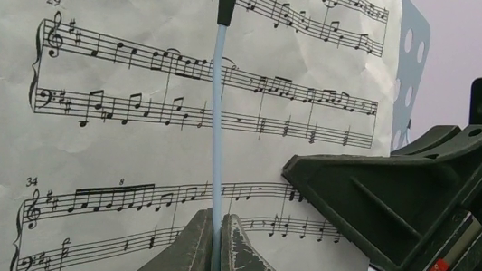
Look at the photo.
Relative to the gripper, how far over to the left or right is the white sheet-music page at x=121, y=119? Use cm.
left by 3.6 centimetres
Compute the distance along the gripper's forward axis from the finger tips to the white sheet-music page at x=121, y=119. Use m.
0.025 metres
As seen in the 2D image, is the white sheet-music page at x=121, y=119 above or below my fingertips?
above
